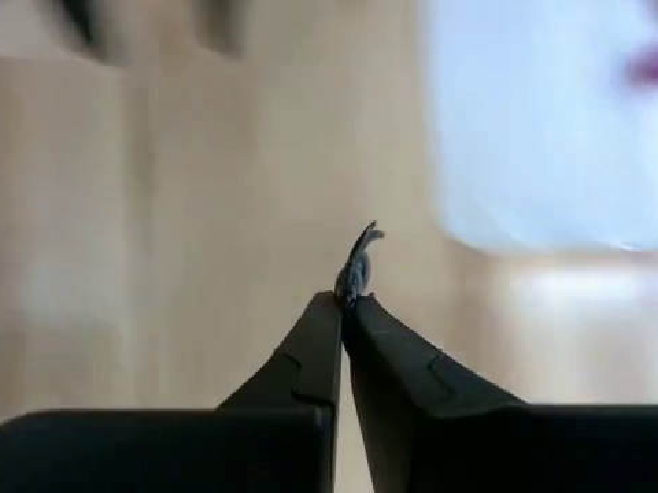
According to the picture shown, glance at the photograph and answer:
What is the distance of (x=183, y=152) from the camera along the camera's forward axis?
150mm

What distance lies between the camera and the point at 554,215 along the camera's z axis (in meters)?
0.202

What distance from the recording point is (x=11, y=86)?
13.4 cm

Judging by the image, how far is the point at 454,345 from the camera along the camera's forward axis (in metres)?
0.178

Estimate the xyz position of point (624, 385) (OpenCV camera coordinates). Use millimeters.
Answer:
(132, 62, 205)

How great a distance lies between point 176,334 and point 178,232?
0.111ft

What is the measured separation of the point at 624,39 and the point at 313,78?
0.171 meters

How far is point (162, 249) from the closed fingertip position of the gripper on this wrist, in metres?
0.071

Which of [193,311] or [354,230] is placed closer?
[193,311]

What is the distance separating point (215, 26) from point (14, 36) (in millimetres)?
65

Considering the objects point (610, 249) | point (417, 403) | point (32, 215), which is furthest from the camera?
point (610, 249)

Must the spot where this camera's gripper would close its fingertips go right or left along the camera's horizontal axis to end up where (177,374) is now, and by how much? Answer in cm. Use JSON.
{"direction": "left", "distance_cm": 5.4}

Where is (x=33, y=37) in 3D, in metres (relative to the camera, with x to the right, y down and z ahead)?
(-0.096, -0.068, 0.138)

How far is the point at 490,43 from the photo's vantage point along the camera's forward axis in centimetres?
20.1

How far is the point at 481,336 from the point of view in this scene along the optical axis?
18.3 cm

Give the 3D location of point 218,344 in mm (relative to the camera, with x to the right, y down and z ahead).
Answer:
(-37, 33, 147)

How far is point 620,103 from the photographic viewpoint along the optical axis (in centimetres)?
22.4

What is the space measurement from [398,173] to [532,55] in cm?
9.4

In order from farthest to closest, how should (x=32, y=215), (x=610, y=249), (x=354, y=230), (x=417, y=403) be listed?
1. (x=610, y=249)
2. (x=354, y=230)
3. (x=32, y=215)
4. (x=417, y=403)

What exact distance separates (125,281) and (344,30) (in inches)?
4.98

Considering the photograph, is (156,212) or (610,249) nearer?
(156,212)

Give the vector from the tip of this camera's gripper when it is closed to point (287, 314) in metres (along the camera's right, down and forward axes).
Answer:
(-0.020, 0.006, 0.047)

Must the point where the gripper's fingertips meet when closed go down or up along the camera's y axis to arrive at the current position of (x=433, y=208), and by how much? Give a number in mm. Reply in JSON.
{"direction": "up", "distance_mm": 33}

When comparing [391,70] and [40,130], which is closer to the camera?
[40,130]

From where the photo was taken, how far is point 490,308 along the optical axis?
18.5 cm

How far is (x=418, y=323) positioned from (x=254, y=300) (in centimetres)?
6.4

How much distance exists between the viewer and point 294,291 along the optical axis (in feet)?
0.519
